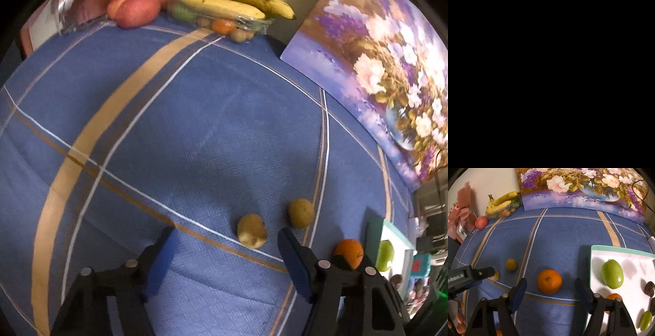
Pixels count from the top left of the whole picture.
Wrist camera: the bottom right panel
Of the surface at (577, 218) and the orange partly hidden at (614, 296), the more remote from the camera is the surface at (577, 218).
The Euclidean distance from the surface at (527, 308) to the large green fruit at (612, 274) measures 151 millimeters.
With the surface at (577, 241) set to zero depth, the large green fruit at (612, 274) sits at -81 millimeters.
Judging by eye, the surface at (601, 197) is 210 millimeters from the camera.
